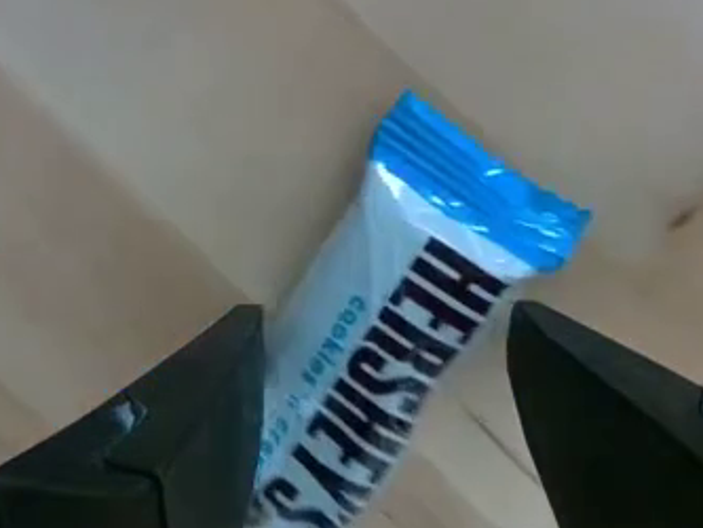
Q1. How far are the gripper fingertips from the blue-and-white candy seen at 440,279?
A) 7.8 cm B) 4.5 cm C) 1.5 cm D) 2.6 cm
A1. C) 1.5 cm

